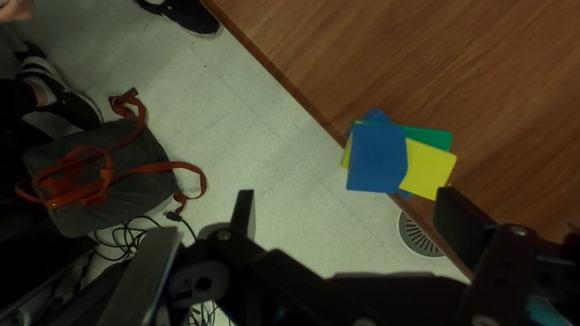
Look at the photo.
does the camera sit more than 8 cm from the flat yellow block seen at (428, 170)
Yes
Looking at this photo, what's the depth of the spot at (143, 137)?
104.2 cm
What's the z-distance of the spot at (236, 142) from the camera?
105.6 cm
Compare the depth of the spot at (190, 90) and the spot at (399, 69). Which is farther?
The spot at (190, 90)
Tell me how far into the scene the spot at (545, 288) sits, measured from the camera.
11.4 cm
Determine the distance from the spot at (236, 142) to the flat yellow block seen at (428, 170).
91.0 cm
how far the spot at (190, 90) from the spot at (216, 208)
39.5 cm
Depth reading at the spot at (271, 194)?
109.5 cm
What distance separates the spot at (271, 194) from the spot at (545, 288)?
99.4 cm
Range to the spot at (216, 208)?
112.5 cm
